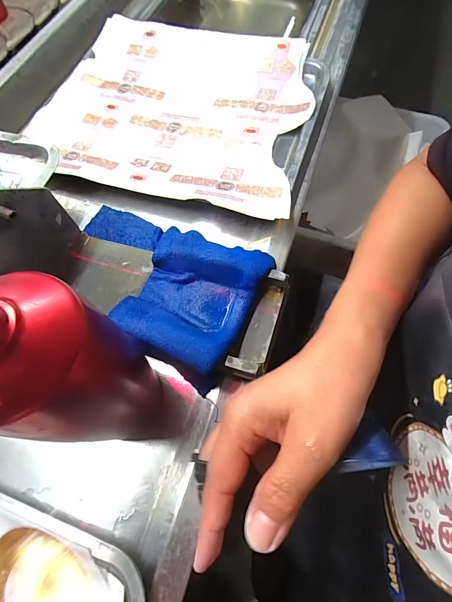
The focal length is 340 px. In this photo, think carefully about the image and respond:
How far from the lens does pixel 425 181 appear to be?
276 mm

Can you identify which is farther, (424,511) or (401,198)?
(401,198)

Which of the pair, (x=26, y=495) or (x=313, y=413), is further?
(x=26, y=495)

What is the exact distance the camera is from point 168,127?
46.4 cm

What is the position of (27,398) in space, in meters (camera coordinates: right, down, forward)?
(-0.091, 0.044, 0.158)

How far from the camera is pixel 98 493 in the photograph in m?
0.294

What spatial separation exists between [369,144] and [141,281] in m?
0.930

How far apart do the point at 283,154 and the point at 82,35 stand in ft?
1.325

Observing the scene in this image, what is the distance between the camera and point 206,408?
0.305 meters

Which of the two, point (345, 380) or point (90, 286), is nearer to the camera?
point (345, 380)

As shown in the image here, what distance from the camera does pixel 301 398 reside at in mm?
183

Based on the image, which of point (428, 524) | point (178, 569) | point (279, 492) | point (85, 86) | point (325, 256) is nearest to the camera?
point (279, 492)

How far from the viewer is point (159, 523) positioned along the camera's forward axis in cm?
27.8

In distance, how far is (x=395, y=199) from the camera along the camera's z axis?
0.902 feet

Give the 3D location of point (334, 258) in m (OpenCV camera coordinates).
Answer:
(0.316, -0.124, 0.972)

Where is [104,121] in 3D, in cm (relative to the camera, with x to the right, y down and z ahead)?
(-17.9, -26.6, 48.5)

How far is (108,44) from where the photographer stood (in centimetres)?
54.1

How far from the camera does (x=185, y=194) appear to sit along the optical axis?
38.7cm

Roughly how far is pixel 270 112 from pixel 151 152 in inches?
6.88

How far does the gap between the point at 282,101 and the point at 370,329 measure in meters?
0.391

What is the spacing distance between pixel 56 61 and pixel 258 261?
20.41 inches

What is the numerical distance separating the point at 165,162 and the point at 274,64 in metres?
0.240

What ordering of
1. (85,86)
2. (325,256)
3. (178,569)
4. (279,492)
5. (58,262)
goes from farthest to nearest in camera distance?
(325,256)
(85,86)
(58,262)
(178,569)
(279,492)
